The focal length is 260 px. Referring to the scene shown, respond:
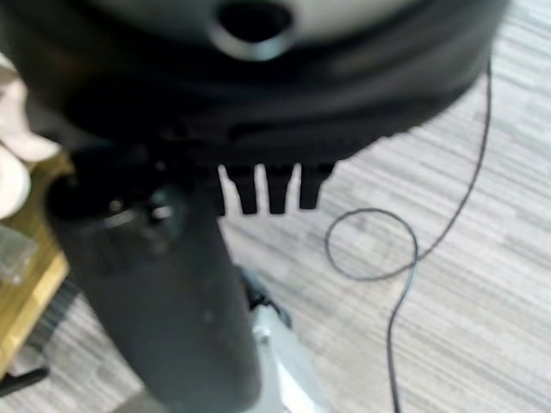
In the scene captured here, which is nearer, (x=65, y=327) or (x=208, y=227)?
(x=208, y=227)

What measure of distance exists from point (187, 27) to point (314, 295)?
537 millimetres

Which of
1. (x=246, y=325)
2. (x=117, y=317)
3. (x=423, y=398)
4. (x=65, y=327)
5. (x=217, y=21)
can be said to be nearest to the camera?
(x=217, y=21)

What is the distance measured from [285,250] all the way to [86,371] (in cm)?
50.7

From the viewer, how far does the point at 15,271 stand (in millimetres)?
488

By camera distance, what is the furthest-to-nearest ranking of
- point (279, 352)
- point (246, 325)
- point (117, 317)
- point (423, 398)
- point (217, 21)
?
point (423, 398) > point (279, 352) > point (246, 325) > point (117, 317) > point (217, 21)

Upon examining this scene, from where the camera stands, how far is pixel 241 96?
1.87 inches

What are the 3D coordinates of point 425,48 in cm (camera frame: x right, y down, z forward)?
(2.7, -2.9, 4.5)

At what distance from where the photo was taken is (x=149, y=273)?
0.188 ft

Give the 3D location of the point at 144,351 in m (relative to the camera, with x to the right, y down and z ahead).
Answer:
(-0.035, 0.037, 0.069)

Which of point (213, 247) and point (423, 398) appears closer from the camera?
point (213, 247)

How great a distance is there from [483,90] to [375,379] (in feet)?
2.12

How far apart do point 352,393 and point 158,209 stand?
1.931 feet

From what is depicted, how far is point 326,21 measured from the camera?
0.135 feet

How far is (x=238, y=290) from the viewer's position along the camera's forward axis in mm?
80

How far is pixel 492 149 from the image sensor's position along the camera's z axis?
538mm

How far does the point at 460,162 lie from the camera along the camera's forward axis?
0.54 m

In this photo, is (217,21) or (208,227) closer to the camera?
(217,21)

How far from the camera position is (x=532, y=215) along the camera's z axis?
1.674 ft

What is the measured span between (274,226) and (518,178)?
0.51 m

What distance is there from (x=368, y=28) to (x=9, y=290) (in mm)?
714

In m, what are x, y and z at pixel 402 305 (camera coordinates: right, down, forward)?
(0.256, 0.183, 0.511)

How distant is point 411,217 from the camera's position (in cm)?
53.6
